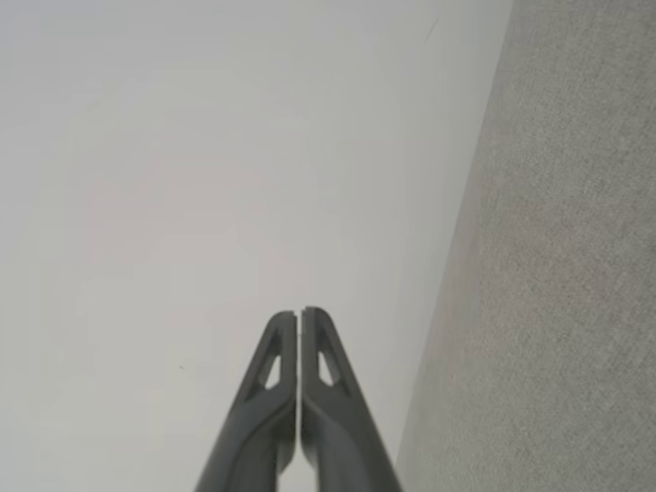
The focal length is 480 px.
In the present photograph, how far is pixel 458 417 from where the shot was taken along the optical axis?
39.1 cm

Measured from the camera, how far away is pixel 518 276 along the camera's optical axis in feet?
0.982

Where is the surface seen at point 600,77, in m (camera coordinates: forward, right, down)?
(0.232, 0.127, -0.079)

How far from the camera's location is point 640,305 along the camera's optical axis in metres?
0.199

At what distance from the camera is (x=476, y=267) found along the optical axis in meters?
0.372

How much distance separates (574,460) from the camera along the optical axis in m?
0.238

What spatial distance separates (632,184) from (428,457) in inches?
13.78

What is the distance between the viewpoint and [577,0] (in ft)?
0.846

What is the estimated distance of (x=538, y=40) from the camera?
0.300m

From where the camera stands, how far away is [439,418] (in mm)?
439

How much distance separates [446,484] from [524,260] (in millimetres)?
222

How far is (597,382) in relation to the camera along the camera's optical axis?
0.222 m

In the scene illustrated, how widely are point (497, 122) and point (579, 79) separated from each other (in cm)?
10.5

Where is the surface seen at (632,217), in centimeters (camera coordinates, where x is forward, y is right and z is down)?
(20.6, 12.4, -1.2)

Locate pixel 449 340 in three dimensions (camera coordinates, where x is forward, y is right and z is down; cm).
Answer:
(42.5, 10.3, 8.0)

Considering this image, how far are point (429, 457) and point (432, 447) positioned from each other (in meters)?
0.019

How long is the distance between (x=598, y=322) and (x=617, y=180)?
63 millimetres
